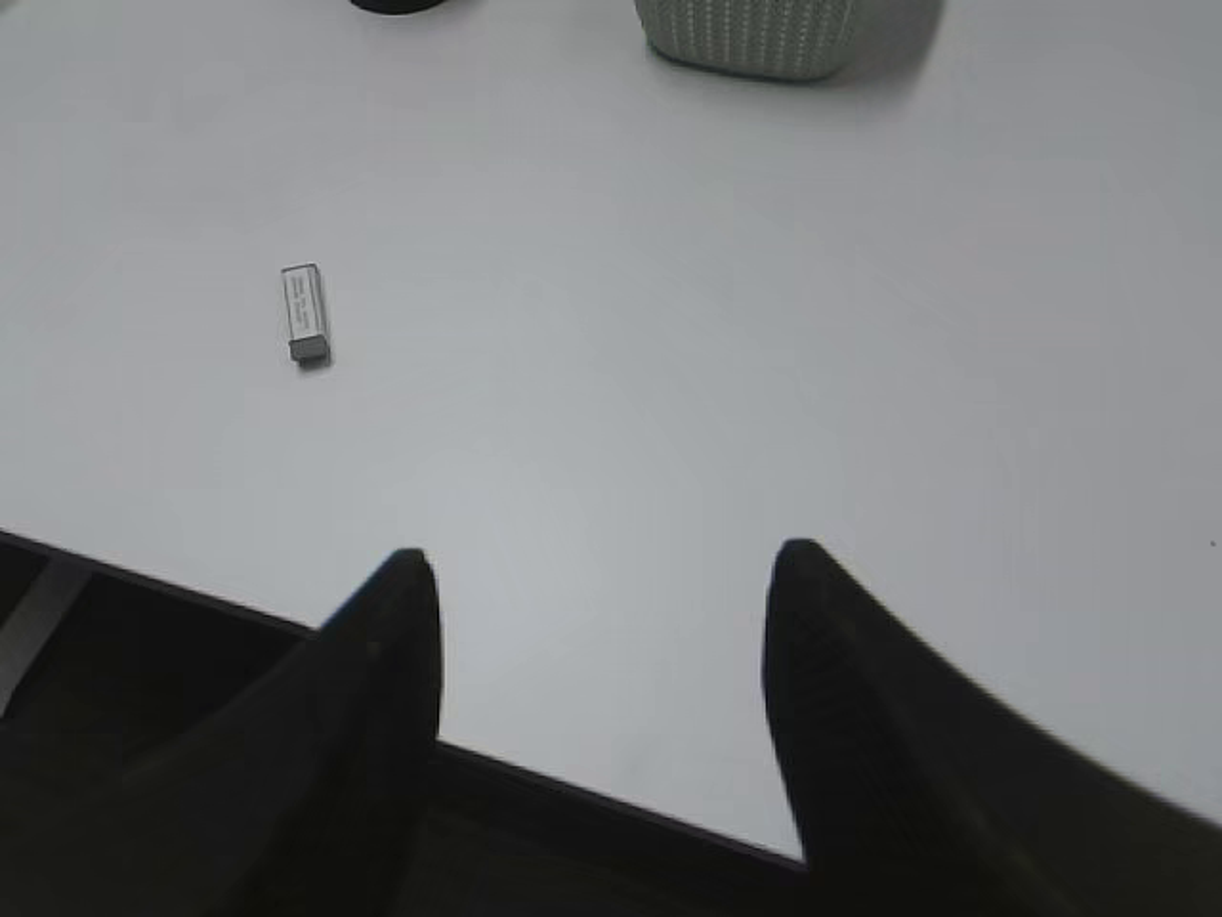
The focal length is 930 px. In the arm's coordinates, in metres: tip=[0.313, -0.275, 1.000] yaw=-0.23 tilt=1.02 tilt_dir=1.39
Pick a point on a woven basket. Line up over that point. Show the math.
Woven basket: pixel (749, 31)
Going straight down, the gripper lands at: (649, 884)
Gap right in the image: about 0.070 m
Gap up in the image: about 0.400 m
Image right, in the arm's axes = (cos(yaw), sin(yaw)) = (cos(-0.23), sin(-0.23)) = (0.974, -0.228)
Image up, in the arm's axes = (-sin(yaw), cos(yaw)) = (0.228, 0.974)
Move = gap right * image right + gap up * image up = 0.070 * (0.974, -0.228) + 0.400 * (0.228, 0.974) = (0.159, 0.374) m
New position = tip + move = (0.313, -0.275) + (0.159, 0.374) = (0.472, 0.099) m
Distance to move = sqrt(0.159^2 + 0.374^2) = 0.406 m
Lined up before moving (within 0.02 m)? 0.406 >= 0.02, so no
